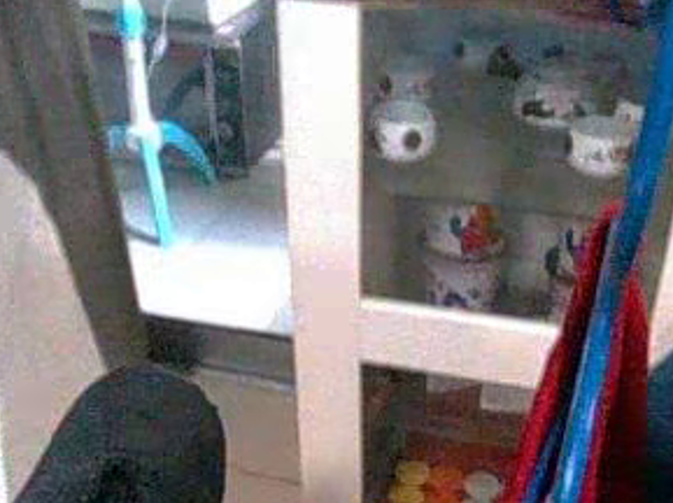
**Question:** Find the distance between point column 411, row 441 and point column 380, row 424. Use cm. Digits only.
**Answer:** 12.9

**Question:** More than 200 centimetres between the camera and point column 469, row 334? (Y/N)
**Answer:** N

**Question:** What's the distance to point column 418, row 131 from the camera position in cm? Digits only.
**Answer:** 77.9

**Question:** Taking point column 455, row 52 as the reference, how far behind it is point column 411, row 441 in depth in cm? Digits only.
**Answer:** 22.8

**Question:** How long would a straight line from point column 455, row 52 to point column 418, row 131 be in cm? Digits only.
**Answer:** 8.0

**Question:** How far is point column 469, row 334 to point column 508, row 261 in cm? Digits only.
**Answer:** 12.4

